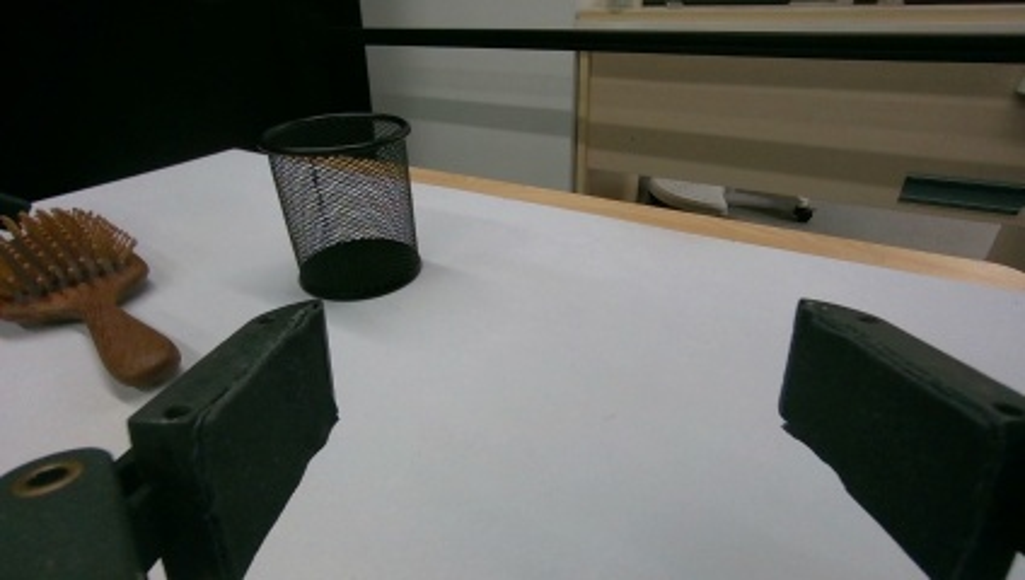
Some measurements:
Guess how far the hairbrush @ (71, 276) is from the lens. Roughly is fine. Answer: 13 inches.
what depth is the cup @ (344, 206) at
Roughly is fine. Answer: 12 inches.
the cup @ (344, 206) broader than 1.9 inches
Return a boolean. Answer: True
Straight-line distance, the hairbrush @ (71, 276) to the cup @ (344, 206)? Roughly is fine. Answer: 7 inches.
